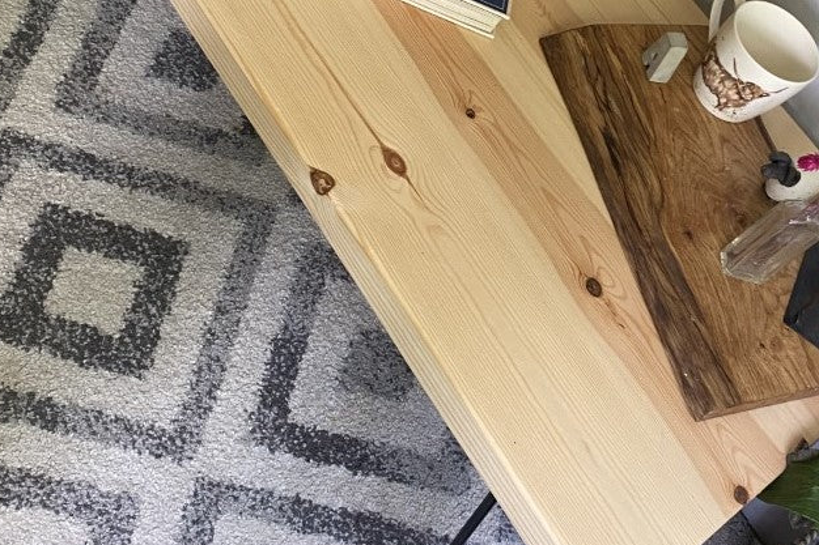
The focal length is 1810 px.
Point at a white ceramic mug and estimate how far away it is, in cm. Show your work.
Location: (752, 59)
Edges: (711, 114), (788, 13)
Size in the image = √((788 − 711)² + (114 − 13)²) = 127 px
Real size ≈ 9.5 cm
Distance = focal length × real size / size in the image = 1810 × 9.5 / 127 = 135.4 cm
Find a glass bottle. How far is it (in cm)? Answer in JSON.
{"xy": [777, 237], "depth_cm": 127.8}
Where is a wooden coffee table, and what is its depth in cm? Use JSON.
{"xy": [368, 62], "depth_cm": 128.9}
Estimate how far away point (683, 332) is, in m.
1.245
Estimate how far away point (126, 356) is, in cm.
145.0
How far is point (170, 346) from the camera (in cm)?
146.8
